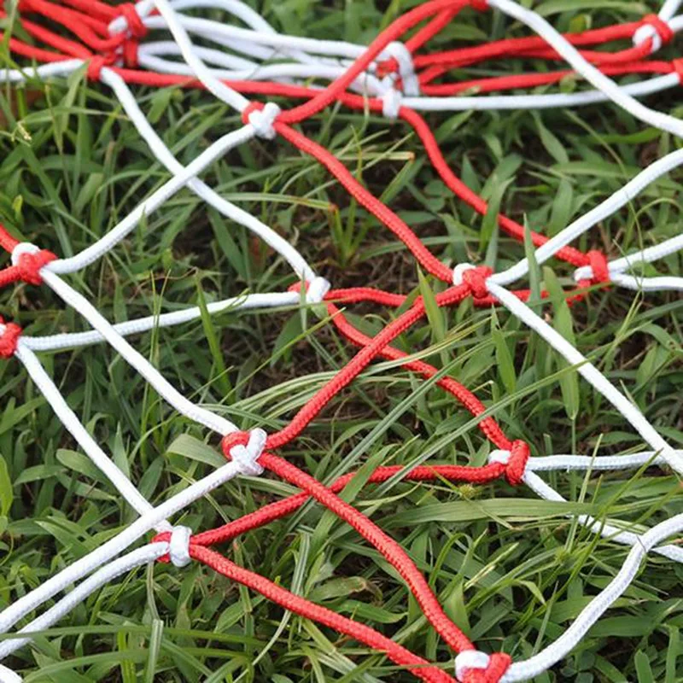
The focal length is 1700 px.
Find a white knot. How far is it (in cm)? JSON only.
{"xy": [404, 67], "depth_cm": 74.2}
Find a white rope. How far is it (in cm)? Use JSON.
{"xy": [162, 320], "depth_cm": 68.3}
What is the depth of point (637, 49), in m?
0.737
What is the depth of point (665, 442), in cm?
65.1
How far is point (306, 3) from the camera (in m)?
0.766
